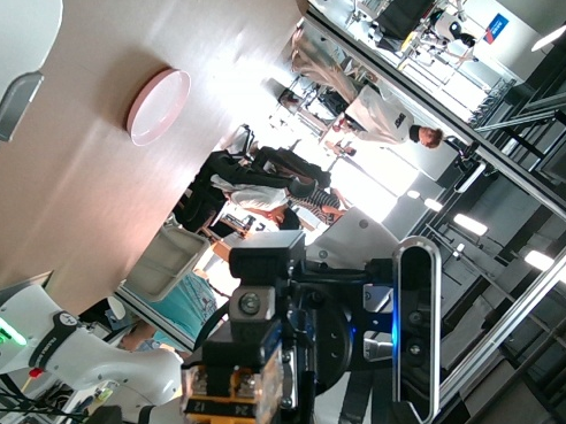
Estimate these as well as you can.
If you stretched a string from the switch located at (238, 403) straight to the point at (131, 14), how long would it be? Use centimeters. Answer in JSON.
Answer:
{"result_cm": 66.0}
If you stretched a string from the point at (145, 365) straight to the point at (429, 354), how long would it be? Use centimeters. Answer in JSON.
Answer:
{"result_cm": 77.1}
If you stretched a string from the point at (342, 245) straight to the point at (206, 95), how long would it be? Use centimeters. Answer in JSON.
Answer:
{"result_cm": 91.2}
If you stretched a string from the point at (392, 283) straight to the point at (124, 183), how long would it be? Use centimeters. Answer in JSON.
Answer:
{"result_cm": 90.2}
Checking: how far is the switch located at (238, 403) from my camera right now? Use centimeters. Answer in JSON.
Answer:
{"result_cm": 19.0}
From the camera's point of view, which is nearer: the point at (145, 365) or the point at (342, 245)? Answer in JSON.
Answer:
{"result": "point at (342, 245)"}
